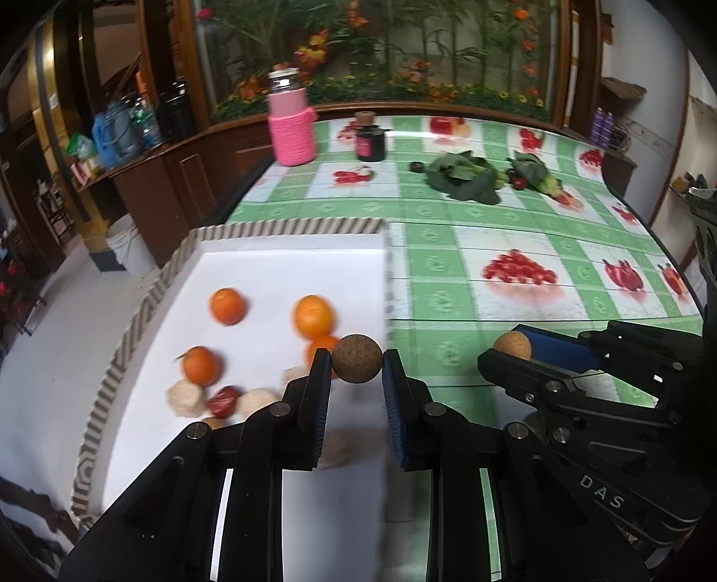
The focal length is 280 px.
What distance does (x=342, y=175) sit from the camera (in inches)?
16.62

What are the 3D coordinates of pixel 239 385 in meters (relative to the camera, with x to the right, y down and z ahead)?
(-0.088, 0.070, 0.187)

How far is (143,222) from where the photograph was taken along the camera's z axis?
1.21 m

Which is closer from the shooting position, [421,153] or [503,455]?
[503,455]

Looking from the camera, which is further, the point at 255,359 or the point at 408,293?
the point at 408,293

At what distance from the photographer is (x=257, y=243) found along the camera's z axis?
0.28 m

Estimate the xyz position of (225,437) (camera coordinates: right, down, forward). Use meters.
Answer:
(-0.039, 0.044, 0.068)

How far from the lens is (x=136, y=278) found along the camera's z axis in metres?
1.44

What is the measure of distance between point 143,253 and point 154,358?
1.69 metres

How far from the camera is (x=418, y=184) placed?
0.39 metres

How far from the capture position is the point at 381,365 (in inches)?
4.62

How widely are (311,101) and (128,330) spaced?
1212 mm

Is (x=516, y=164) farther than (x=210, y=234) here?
Yes

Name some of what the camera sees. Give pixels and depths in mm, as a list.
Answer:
- pink bottle (291, 130): 414 mm
- dark jar (371, 142): 431 mm
- dark brown round fruit (357, 365): 114 mm
- white tray (287, 269): 271 mm

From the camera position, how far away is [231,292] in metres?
0.22

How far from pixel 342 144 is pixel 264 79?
86.9 cm

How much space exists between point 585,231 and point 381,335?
369mm

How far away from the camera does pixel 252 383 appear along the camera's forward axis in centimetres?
19.0
